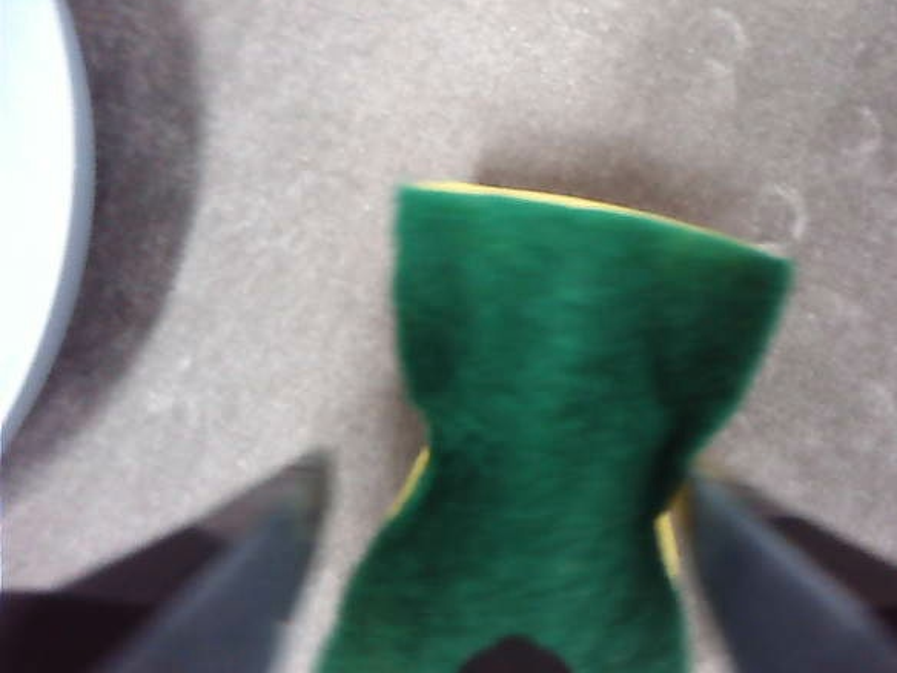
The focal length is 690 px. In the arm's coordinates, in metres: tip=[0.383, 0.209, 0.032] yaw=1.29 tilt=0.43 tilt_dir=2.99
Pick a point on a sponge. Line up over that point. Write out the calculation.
Sponge: pixel (581, 338)
Where the gripper would land: (503, 462)
Offset right in the picture ≈ 0.014 m
Offset up in the picture ≈ 0.023 m
Picture right, in the arm's axes = (cos(yaw), sin(yaw)) = (cos(1.29), sin(1.29)) = (0.277, 0.961)
Picture up, in the arm's axes = (-sin(yaw), cos(yaw)) = (-0.961, 0.277)
Move = offset right × picture right + offset up × picture up = 0.014 × (0.277, 0.961) + 0.023 × (-0.961, 0.277) = (-0.018, 0.020) m
New position = tip + move = (0.383, 0.209) + (-0.018, 0.020) = (0.365, 0.229) m
Distance to move = √((-0.018)² + 0.020²) = 0.027 m
Lined up already (within 0.02 m)? 0.027 ≥ 0.02, so no
